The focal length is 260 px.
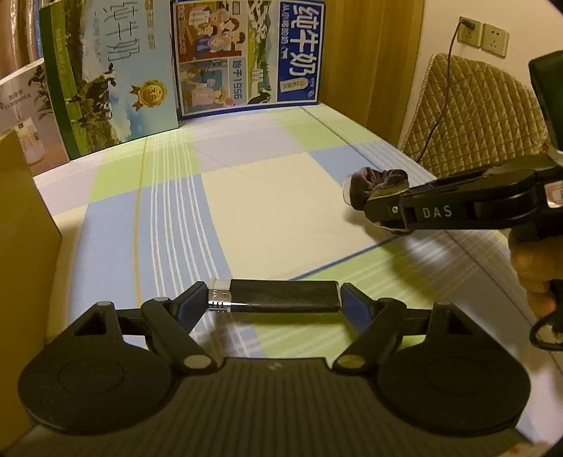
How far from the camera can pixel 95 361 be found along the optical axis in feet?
0.16

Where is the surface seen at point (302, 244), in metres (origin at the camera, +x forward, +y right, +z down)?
(0.225, 0.023, 0.019)

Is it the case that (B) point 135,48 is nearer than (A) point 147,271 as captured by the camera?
No

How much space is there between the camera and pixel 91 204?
255 millimetres

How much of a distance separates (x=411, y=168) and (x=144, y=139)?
412 millimetres

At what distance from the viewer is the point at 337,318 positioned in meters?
0.17

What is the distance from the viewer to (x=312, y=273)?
0.666 feet

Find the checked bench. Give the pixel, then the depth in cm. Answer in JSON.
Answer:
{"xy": [282, 211], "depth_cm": 25.6}

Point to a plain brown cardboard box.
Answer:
[21,246]

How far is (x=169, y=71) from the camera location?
0.33m

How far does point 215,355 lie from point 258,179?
7.76 inches

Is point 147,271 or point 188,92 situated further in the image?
point 188,92

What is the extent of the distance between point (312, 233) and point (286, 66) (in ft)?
1.18

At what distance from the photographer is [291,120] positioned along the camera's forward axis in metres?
0.43

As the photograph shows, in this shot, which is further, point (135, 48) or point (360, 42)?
point (360, 42)

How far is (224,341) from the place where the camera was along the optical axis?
0.523ft

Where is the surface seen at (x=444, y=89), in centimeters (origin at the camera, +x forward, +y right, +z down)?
(56.9, 49.1, -38.5)

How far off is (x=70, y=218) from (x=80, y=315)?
5.41 inches

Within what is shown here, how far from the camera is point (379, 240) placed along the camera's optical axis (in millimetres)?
232
